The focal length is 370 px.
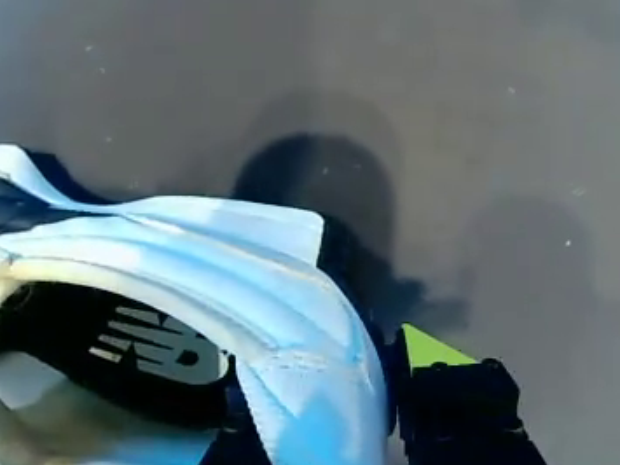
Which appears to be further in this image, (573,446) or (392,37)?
(573,446)

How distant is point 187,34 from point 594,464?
0.399m

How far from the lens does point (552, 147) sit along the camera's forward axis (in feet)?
0.493

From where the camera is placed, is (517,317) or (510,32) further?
(517,317)

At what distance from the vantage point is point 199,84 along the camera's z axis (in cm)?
15.5

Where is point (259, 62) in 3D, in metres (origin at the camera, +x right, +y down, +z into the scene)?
(-0.025, -0.075, 0.152)

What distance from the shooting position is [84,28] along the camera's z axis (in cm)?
15.3

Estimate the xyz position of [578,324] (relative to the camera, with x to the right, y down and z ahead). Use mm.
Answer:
(149, 58, 164)

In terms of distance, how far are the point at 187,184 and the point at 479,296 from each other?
0.148m

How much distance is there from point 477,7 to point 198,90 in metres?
0.141

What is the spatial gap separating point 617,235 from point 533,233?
63 mm

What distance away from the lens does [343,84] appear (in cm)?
15.2

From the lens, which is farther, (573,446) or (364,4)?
(573,446)

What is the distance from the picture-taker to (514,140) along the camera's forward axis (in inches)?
5.95

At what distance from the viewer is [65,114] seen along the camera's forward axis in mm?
160

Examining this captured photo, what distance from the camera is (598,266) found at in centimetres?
15.8

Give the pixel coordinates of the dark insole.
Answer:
(131, 348)

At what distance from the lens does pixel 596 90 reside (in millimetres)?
143
